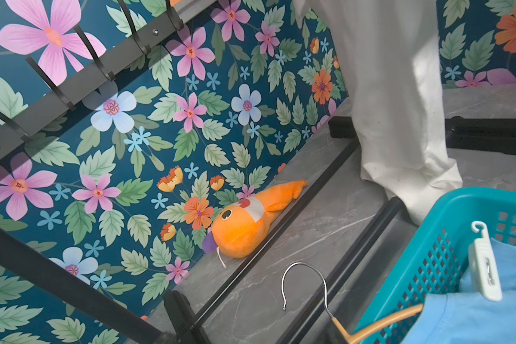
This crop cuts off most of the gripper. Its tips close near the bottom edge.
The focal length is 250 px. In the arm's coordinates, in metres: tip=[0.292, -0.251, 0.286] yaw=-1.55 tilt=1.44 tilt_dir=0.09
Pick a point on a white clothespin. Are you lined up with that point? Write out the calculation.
White clothespin: pixel (484, 265)
Going straight down, the gripper lands: below the image
Gap right in the image: about 0.153 m
Gap up in the image: about 0.112 m
Image right, in the arm's axes = (cos(yaw), sin(yaw)) = (cos(-1.55), sin(-1.55)) = (0.021, -1.000)
Image up, in the arm's axes = (-sin(yaw), cos(yaw)) = (1.000, 0.021)
Move = gap right * image right + gap up * image up = 0.153 * (0.021, -1.000) + 0.112 * (1.000, 0.021) = (0.115, -0.151) m
Goal = tip + move = (0.292, -0.251) + (0.115, -0.151) = (0.407, -0.402) m
Distance to move = sqrt(0.115^2 + (-0.151)^2) = 0.190 m
Lined up (within 0.02 m)? 0.190 >= 0.02, so no
